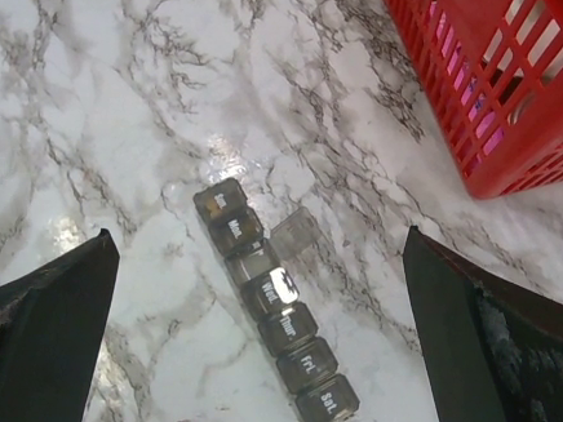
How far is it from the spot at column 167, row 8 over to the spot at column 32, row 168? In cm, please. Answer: 21.0 cm
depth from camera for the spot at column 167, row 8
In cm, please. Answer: 51.0 cm
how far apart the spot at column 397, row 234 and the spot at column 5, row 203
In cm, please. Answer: 33.2 cm
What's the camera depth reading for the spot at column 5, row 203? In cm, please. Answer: 43.0 cm
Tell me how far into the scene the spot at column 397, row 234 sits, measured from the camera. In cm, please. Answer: 42.2 cm
